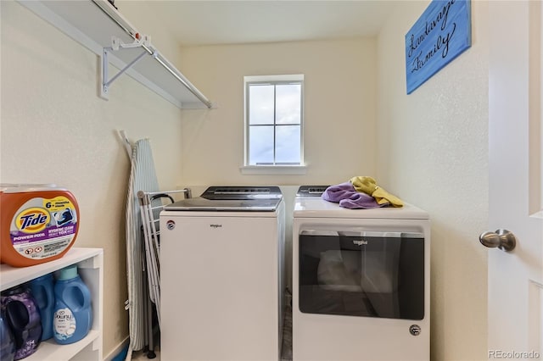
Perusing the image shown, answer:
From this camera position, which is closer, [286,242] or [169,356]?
[169,356]

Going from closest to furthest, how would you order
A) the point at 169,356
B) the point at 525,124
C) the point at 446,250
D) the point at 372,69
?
the point at 525,124, the point at 446,250, the point at 169,356, the point at 372,69

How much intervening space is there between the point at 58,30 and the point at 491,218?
1.79 meters

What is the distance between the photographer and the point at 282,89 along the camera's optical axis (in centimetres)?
241

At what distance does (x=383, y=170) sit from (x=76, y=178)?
6.72 ft

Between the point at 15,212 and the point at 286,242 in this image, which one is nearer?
the point at 15,212

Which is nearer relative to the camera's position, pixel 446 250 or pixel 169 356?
pixel 446 250

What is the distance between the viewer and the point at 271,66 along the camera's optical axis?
2.30 metres

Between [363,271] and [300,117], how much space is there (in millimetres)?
1557

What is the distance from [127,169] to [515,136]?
5.84 ft

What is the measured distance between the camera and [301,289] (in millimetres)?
1284

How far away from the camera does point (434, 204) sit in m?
1.25

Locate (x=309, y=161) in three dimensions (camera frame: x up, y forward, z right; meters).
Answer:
(0.18, 2.30, 0.35)

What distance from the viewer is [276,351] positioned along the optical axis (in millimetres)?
1301

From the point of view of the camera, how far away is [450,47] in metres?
1.09

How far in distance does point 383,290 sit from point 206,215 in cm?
98

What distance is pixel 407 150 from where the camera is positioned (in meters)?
1.59

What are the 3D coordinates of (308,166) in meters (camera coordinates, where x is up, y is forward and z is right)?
(0.13, 2.29, 0.34)

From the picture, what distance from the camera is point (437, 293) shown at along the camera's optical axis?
1.25 meters

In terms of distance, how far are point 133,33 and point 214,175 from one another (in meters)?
1.37

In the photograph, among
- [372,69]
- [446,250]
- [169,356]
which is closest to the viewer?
[446,250]

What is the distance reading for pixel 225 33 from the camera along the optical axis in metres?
2.14

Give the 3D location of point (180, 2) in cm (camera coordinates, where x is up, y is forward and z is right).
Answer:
(127, 177, -65)
